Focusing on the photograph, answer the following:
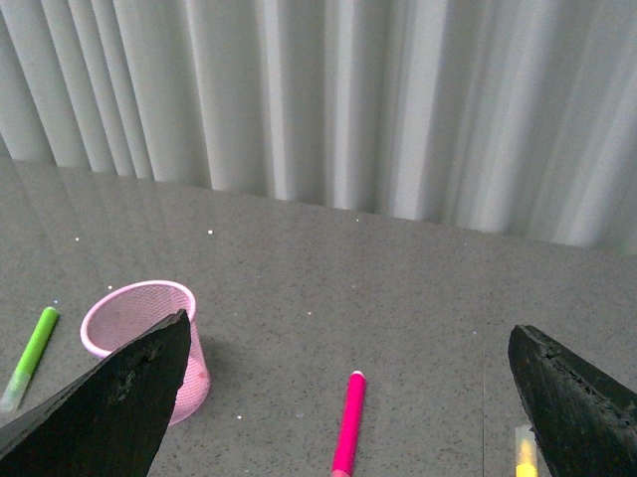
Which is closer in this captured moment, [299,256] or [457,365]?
[457,365]

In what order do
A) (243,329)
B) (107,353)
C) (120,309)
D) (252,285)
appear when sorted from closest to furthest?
(107,353) → (120,309) → (243,329) → (252,285)

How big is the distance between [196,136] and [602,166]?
0.680 metres

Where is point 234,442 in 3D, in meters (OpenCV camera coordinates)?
(-0.072, 0.170, 0.336)

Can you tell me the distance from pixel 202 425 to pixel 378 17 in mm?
563

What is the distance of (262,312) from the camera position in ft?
1.547

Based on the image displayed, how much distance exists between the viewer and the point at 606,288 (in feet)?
1.680

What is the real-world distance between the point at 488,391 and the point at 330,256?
0.271 metres

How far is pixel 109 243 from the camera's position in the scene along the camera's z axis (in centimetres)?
60.4

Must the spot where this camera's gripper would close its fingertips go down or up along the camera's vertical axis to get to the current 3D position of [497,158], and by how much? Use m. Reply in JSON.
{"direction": "up", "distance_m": 0.151}

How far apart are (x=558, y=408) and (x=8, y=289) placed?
627 mm

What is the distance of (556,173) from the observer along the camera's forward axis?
0.601m

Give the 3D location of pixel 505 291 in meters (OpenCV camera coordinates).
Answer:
(0.239, 0.062, 0.504)

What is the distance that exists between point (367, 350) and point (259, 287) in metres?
0.167

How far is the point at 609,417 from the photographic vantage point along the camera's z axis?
0.229ft

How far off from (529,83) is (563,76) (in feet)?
0.154

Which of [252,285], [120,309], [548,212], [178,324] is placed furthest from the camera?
[548,212]

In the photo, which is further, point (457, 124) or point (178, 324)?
point (457, 124)

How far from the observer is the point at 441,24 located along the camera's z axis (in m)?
0.523

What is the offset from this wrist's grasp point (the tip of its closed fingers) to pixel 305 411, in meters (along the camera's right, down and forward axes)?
(-0.020, 0.131, 0.259)

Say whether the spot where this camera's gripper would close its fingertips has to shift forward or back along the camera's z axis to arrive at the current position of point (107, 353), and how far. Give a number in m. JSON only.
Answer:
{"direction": "forward", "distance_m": 0.192}

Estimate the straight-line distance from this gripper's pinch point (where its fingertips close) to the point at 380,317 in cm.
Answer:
37.5

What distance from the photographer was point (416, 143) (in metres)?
0.616

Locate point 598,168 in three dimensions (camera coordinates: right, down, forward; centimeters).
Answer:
(39.4, -10.6, 55.2)

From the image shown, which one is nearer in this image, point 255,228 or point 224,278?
point 224,278

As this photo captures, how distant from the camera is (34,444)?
6.0 centimetres

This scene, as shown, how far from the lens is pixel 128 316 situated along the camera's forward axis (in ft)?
1.181
